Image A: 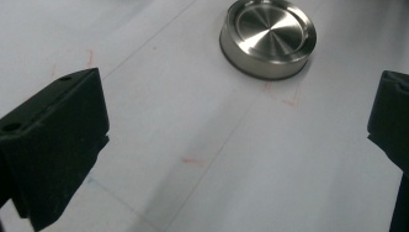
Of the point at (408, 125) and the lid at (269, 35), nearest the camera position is the point at (408, 125).
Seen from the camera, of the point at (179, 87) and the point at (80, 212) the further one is the point at (179, 87).
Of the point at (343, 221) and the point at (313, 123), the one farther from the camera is the point at (313, 123).
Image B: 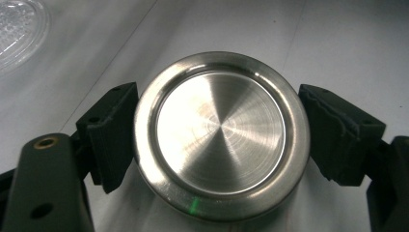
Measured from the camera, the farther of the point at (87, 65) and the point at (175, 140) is the point at (87, 65).
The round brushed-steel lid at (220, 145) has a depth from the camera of 3.0 inches.
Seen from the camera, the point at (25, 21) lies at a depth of 5.1 inches.
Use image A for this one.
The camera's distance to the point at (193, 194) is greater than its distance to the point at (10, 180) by 4.0 inches.
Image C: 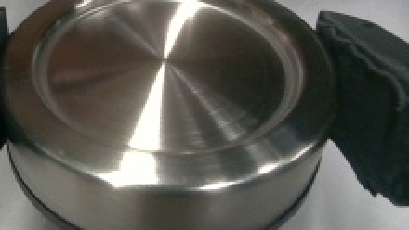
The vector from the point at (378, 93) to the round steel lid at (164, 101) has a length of 1.6 inches.
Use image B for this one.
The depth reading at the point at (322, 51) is 4.9 inches.
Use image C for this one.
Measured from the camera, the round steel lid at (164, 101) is 3.3 inches away.
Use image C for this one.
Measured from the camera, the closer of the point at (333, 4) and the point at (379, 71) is the point at (379, 71).
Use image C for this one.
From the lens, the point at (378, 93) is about 3.3 inches away.
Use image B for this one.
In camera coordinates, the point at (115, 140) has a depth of 2.8 inches.
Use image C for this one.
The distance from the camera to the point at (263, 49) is 3.7 inches.
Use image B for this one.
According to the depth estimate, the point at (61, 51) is 4.8 inches from the camera.
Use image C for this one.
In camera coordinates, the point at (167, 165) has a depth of 2.8 inches.
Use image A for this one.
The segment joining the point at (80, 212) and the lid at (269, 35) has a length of 6.5 inches.
